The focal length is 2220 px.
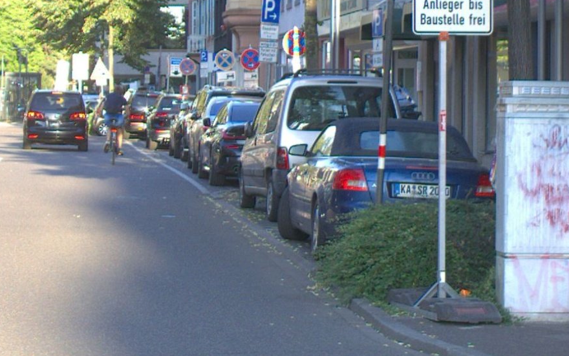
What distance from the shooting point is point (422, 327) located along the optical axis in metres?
14.8

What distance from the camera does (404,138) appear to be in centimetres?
2150

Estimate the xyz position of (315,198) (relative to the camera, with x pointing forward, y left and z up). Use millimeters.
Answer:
(23363, -321, -211)

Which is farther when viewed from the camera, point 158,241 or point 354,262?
point 158,241

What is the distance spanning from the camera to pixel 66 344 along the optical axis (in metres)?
13.3

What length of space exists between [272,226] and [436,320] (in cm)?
1017

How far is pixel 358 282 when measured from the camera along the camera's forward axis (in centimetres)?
1764

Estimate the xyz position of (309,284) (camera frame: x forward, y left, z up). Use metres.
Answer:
(17.87, -0.20, -0.85)

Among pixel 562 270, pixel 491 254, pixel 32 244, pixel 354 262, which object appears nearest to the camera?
pixel 562 270

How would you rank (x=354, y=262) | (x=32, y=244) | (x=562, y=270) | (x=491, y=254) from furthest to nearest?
(x=32, y=244) → (x=354, y=262) → (x=491, y=254) → (x=562, y=270)

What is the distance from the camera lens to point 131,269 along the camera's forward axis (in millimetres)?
18631

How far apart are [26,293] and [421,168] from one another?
5.17 metres

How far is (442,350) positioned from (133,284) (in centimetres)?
420

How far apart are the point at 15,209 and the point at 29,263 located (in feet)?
25.1

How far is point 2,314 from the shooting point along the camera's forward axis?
48.9 ft

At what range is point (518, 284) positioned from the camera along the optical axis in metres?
15.6

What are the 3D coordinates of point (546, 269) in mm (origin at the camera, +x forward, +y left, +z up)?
(15386, -1807, -628)

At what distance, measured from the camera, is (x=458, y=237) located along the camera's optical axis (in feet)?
53.3

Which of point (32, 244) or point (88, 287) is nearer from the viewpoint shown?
point (88, 287)

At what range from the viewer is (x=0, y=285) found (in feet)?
55.5

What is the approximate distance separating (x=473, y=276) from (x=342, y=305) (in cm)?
99

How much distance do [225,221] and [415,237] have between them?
8.52m
